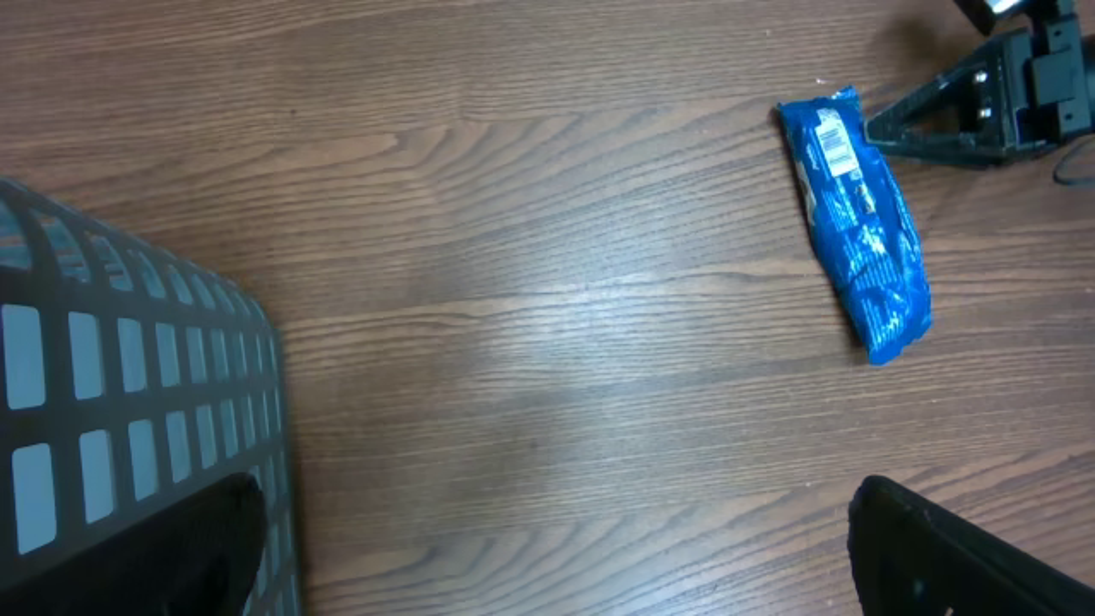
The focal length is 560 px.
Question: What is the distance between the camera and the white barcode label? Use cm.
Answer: 38.1

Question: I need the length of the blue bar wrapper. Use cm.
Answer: 18.3

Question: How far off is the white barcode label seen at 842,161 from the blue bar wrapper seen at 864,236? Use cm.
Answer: 5.4

